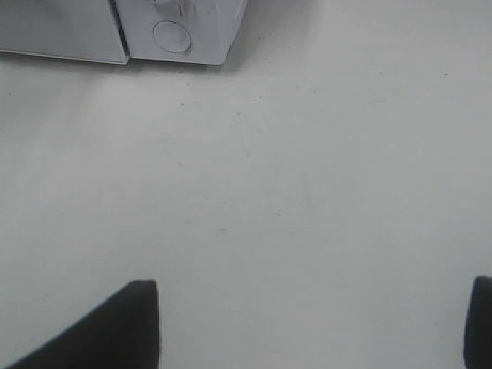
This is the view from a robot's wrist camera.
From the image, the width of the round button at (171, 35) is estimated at 35mm.
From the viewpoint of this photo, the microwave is 480mm away.
